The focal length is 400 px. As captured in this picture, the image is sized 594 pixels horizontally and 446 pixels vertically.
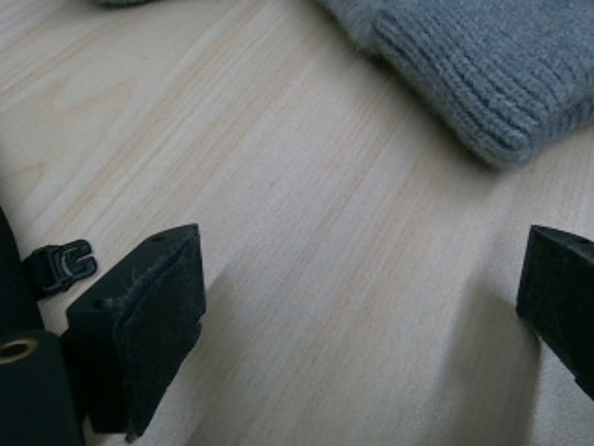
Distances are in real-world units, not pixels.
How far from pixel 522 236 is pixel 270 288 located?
7.2 centimetres

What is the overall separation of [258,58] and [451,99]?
7.2 cm

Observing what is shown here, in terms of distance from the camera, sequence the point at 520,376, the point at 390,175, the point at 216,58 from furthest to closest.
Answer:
1. the point at 216,58
2. the point at 390,175
3. the point at 520,376

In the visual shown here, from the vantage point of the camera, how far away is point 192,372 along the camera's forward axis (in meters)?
0.099

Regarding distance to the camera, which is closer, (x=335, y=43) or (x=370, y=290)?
(x=370, y=290)

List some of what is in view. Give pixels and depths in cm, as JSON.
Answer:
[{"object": "small black clip", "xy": [58, 270], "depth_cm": 10.7}]

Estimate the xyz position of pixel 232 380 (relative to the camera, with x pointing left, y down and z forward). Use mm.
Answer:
(15, 38, 98)

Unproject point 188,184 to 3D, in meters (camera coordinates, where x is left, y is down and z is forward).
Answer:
(0.032, -0.011, 0.124)

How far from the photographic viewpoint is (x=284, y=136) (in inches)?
5.13

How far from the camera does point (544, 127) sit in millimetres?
102

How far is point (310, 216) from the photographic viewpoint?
4.58 inches

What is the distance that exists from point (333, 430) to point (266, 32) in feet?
0.449

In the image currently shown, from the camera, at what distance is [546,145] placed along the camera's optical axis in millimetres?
122

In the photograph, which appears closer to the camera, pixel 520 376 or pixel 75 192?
pixel 520 376

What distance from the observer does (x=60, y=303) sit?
0.107 m

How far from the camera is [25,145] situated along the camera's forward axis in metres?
0.134

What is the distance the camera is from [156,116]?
5.40 inches

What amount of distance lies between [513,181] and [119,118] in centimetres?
12.8
